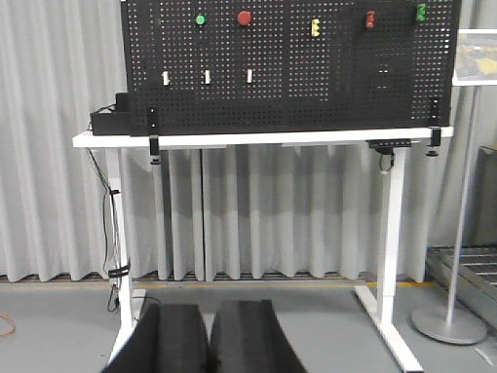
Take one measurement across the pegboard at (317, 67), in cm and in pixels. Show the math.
Real size ≈ 96.6 cm
Opposite edges: (127, 67), (452, 67)
Size in pixels = 452 - 127 = 325 px
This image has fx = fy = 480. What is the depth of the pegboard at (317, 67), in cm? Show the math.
Distance = focal length * real size / size in pixels = 480 * 96.6 / 325 = 142.7 cm
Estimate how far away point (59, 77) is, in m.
2.144
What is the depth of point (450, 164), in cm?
233.3
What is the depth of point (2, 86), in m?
2.168
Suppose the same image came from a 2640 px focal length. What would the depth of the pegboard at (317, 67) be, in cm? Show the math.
Distance = focal length * real size / size in pixels = 2640 * 96.6 / 325 = 784.7 cm
